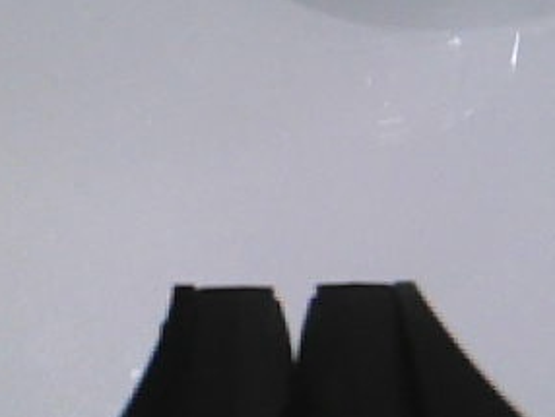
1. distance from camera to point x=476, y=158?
42.6 cm
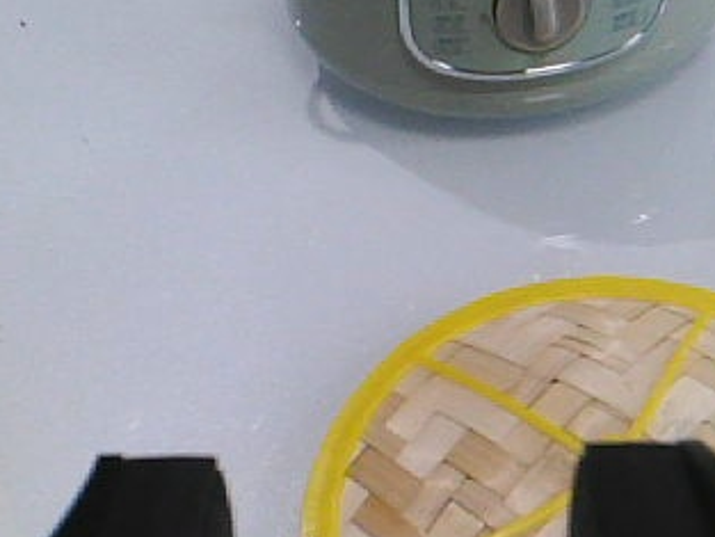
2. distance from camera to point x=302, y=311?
50.2 cm
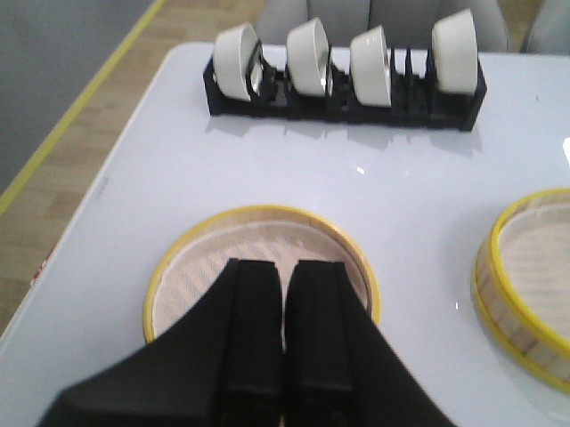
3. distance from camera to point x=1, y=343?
45.6 cm
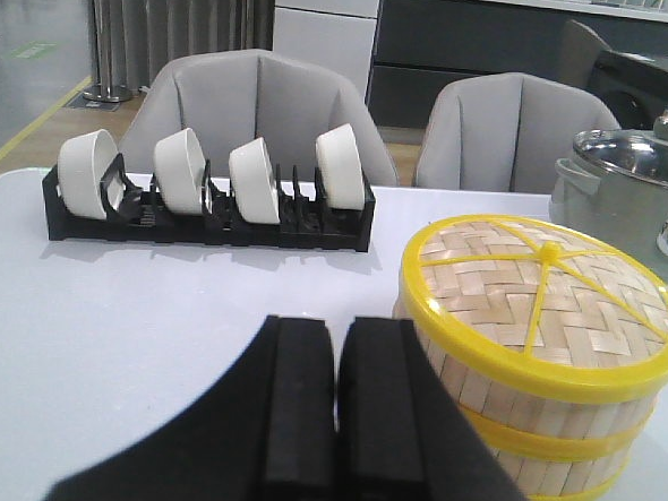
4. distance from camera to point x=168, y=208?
72.4 cm
